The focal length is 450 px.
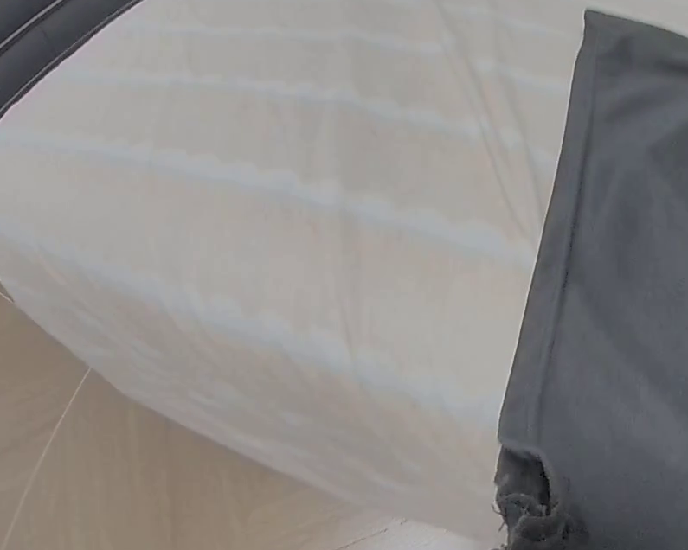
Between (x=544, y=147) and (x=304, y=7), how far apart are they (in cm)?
27.5

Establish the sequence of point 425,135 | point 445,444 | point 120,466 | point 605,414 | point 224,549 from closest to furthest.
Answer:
point 605,414
point 445,444
point 425,135
point 224,549
point 120,466

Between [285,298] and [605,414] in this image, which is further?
[285,298]

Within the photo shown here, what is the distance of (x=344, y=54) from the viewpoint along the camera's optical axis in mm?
326

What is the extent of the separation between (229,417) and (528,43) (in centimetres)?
35.9

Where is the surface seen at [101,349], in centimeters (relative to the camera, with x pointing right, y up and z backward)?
(-22.6, -6.1, -41.5)

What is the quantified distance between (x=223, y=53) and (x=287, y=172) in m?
0.17

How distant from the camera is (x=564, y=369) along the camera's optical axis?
0.533 ft

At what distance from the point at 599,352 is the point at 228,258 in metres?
0.19

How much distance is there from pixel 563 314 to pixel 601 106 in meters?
0.15

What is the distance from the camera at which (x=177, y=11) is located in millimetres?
443

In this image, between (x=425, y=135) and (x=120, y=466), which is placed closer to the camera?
(x=425, y=135)

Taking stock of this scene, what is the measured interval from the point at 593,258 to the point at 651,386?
0.226ft

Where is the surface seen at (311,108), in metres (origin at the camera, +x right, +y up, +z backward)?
(-0.024, 0.105, -0.291)

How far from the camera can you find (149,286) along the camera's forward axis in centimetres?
26.2

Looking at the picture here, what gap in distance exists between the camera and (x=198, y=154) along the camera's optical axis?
289mm

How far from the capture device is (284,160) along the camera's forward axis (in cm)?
26.7

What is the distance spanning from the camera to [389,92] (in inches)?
11.28

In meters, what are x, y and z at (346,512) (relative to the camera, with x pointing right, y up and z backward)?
(-0.012, -0.300, -0.544)

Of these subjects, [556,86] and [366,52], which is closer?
[556,86]

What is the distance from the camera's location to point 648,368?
0.15 metres

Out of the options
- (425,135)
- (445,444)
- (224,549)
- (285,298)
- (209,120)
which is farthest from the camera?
(224,549)

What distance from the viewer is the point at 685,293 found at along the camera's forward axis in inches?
6.42
